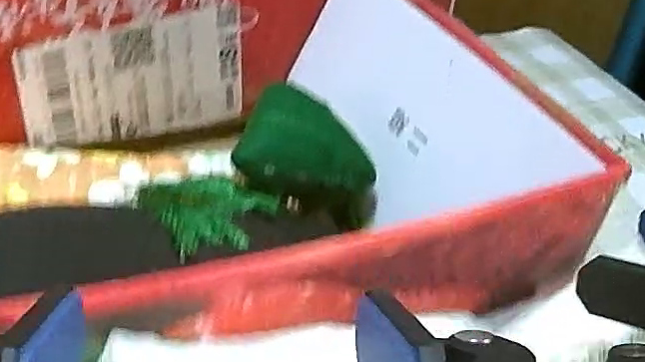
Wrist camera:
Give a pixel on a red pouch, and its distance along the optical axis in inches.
red pouch not found
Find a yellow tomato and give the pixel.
not in frame
What's the range from the camera to the small green plush pouch?
around 13 inches
Point to the open red cardboard box.
(429, 241)
Locate a white shipping label with one point.
(130, 77)
